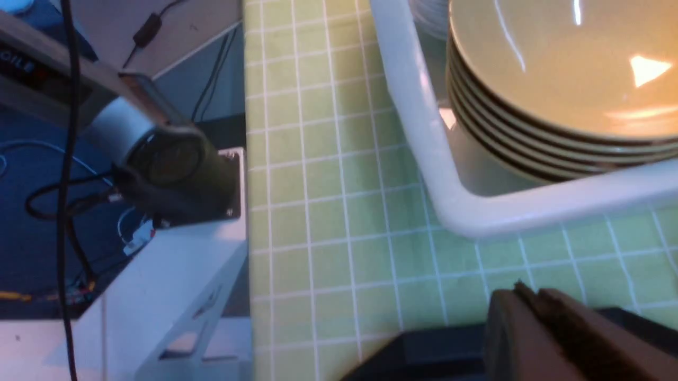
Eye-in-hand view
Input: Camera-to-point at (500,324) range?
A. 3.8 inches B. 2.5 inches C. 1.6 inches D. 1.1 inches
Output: A
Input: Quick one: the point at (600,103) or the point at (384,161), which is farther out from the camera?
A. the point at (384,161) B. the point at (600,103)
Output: A
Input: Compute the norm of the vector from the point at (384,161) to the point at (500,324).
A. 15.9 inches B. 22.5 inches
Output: A
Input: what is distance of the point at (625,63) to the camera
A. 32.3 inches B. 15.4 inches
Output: B
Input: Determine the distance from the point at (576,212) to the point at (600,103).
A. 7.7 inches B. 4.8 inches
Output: B
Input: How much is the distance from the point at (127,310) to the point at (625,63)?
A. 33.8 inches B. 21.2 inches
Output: B
